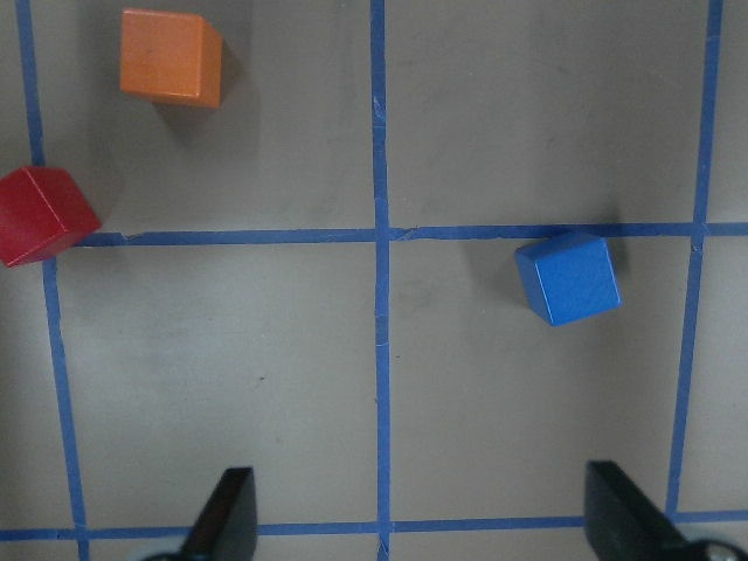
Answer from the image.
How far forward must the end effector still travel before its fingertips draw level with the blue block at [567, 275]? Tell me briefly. About 0.202 m.
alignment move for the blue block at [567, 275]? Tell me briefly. Shift 0.112 m right and 0.039 m up.
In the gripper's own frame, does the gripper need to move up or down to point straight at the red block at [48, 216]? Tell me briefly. The gripper should go up.
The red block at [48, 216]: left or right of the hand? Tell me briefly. left
